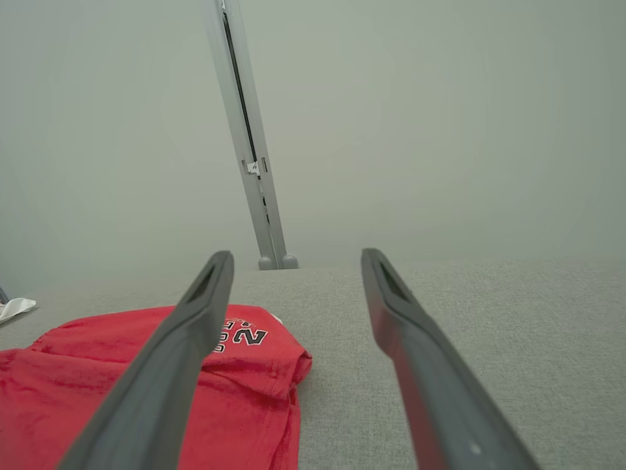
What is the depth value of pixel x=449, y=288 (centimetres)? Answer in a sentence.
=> The depth is 40.7 centimeters.
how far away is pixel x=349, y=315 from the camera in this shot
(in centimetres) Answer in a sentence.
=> Its depth is about 37.3 centimeters.
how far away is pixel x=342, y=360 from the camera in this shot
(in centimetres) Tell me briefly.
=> Roughly 31.2 centimeters.
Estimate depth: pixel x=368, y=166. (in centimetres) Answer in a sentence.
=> It's about 75.1 centimeters away.
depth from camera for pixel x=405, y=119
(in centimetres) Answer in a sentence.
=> It's roughly 70.4 centimeters from the lens.
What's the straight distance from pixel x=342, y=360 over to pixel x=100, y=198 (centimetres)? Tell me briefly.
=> About 86.4 centimeters.
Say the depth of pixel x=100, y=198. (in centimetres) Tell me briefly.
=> Estimated at 85.8 centimeters.
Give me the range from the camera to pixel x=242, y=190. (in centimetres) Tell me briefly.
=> 81.0 centimeters from the camera.
